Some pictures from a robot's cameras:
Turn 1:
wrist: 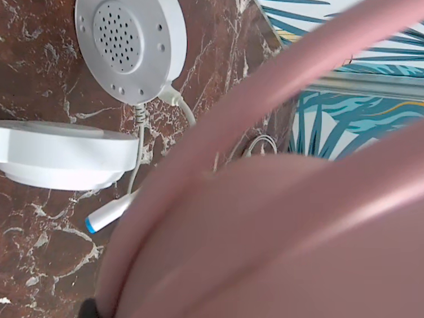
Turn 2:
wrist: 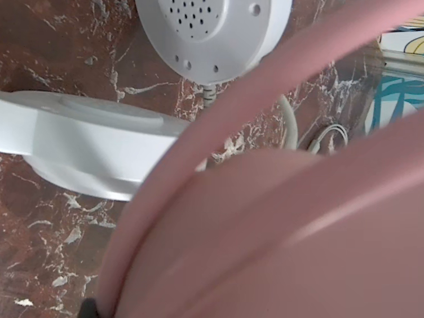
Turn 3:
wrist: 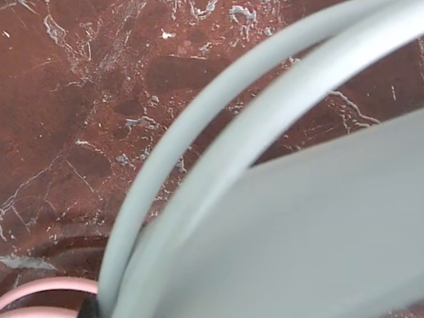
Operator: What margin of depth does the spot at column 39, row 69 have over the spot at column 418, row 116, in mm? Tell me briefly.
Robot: Just about 125 mm.
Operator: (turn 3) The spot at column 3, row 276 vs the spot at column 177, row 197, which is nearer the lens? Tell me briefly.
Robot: The spot at column 177, row 197 is the nearer one.
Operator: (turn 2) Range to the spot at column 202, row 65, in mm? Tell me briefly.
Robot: About 220 mm.
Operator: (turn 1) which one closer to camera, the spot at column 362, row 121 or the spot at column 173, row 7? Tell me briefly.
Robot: The spot at column 173, row 7.
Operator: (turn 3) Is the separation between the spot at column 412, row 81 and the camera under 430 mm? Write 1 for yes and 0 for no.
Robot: 1
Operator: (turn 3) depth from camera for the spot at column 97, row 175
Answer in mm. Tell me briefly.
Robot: Around 234 mm.
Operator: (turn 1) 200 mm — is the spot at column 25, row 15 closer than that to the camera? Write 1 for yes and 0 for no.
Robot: 0
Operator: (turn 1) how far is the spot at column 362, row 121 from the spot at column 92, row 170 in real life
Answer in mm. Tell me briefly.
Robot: Somewhere around 792 mm.
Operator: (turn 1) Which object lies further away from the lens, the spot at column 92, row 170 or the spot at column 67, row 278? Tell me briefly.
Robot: My answer is the spot at column 67, row 278.
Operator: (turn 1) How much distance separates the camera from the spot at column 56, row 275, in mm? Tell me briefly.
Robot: About 330 mm.
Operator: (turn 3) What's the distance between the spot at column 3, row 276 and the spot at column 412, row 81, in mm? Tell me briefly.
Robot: Approximately 282 mm.
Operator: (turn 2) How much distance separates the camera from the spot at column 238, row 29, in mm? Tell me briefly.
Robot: Depth: 195 mm.
